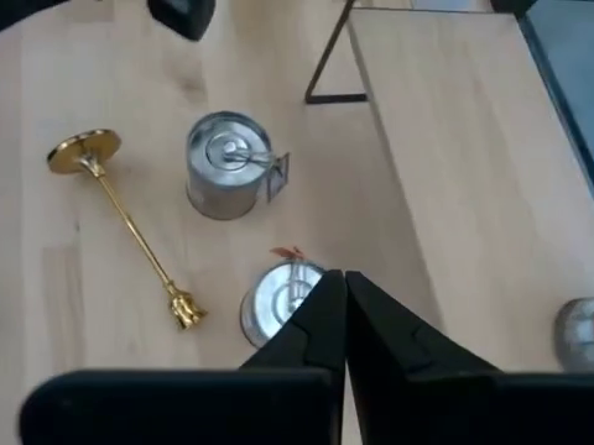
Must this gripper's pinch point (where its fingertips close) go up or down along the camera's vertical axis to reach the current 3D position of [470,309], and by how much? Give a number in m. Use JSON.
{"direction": "down", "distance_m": 0.048}

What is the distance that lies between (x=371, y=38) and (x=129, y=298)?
326 millimetres

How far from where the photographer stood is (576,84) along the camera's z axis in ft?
6.04

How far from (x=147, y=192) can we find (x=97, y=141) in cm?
7.1

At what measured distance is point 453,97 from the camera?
0.36 metres

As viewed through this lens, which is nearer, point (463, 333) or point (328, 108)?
point (463, 333)

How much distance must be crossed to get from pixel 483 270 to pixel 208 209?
0.842 ft

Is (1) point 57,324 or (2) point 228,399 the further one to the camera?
(1) point 57,324

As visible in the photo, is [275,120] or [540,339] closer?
[540,339]

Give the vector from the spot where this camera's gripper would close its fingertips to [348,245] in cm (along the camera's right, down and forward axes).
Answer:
(4.4, 0.8, 34.1)

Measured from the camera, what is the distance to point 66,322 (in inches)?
14.30

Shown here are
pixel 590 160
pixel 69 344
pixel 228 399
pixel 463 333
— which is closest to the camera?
pixel 228 399

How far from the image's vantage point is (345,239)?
45.2 cm

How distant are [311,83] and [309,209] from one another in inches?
5.71

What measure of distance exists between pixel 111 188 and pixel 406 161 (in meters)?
0.27

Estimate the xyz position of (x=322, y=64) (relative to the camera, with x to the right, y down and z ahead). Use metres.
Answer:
(0.027, -0.167, 0.423)

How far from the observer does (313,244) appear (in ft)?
1.45

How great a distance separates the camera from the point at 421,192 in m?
0.32

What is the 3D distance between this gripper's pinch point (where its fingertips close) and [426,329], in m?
0.04

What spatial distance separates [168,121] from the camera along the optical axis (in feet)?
1.46

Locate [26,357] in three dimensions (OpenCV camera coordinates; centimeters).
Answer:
(-23.1, 11.6, 34.8)

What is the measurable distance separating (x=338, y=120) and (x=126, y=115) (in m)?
0.24

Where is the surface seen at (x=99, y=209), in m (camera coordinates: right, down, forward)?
(-0.194, -0.013, 0.399)

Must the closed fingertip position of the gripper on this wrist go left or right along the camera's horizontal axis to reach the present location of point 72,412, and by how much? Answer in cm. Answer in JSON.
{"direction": "left", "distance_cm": 3.3}

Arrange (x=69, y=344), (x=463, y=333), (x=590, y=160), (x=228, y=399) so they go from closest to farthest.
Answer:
1. (x=228, y=399)
2. (x=463, y=333)
3. (x=69, y=344)
4. (x=590, y=160)

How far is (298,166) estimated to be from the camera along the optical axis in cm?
46.6

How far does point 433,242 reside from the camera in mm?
308
